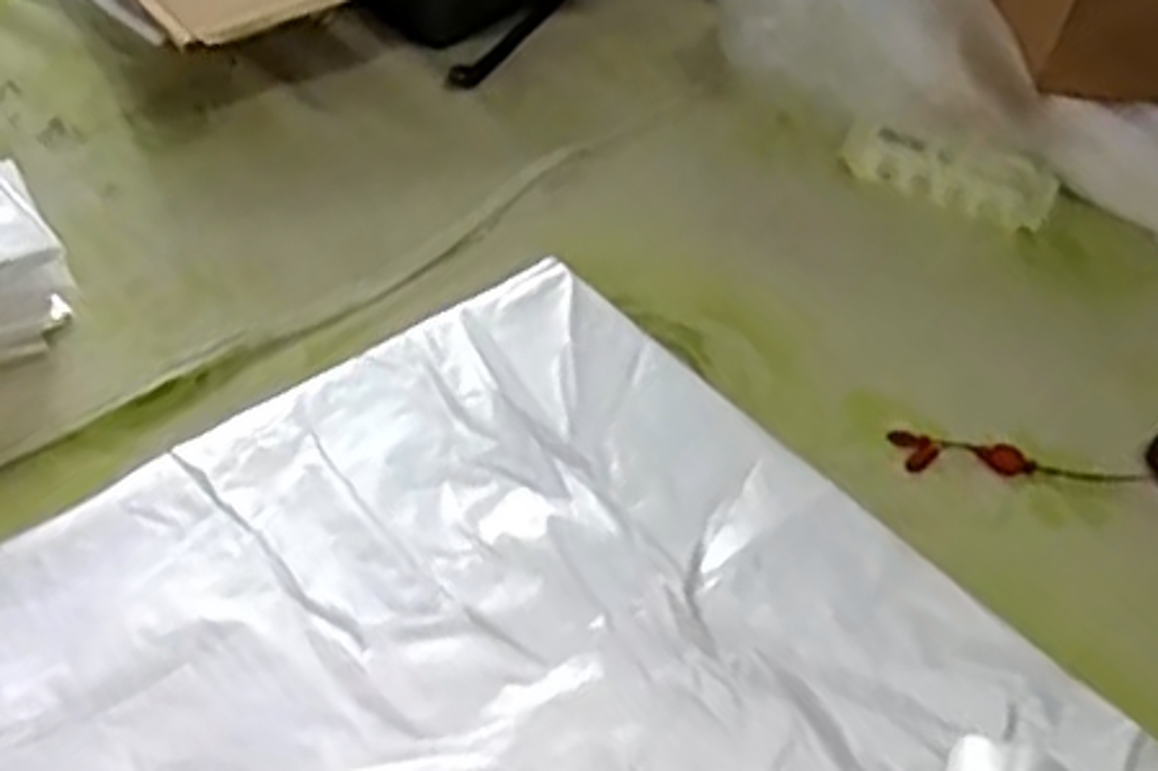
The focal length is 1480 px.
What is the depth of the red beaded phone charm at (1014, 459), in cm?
55.4
